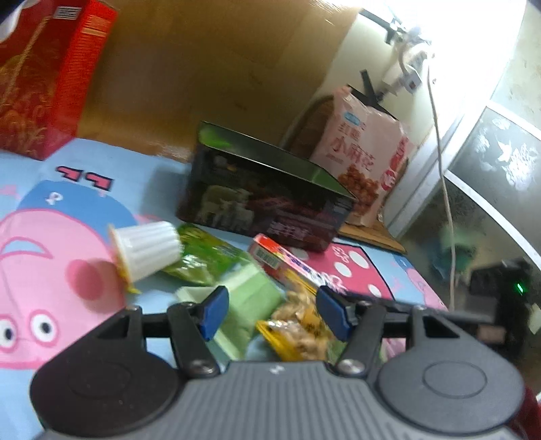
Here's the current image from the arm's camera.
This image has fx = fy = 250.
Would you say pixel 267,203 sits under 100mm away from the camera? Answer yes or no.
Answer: No.
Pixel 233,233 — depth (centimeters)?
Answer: 27.2
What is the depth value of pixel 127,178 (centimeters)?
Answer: 25.0
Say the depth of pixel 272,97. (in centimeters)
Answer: 37.6
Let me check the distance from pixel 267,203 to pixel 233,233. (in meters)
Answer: 0.049
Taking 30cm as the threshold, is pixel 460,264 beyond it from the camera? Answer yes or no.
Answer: Yes.
